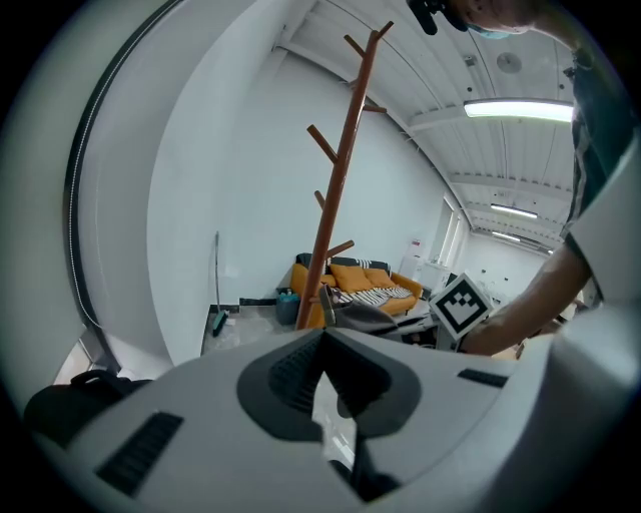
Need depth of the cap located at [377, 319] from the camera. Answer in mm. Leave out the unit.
254

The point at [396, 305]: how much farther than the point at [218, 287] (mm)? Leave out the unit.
330

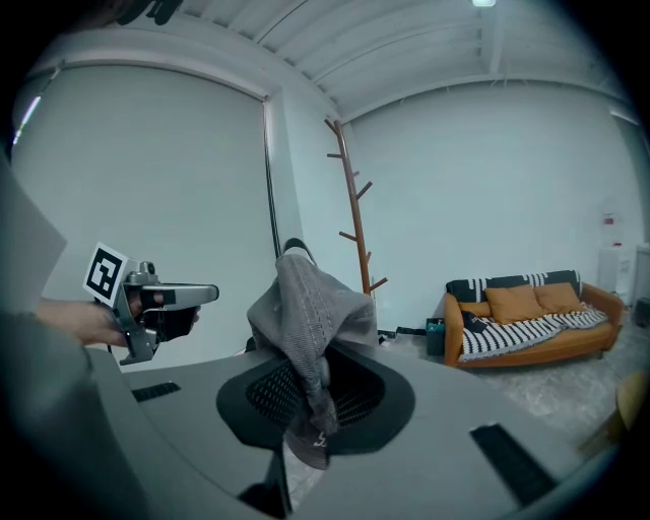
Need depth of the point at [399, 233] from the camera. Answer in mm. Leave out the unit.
1440

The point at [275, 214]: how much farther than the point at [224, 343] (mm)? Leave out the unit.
287

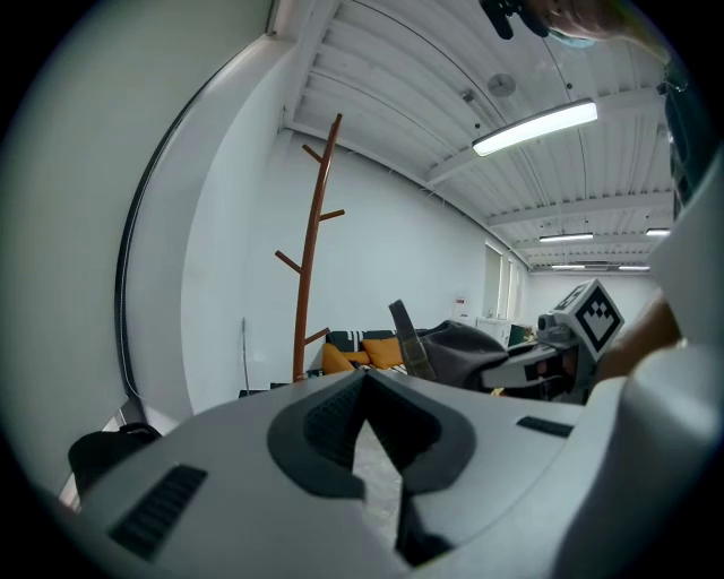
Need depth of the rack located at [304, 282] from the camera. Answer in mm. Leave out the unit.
477

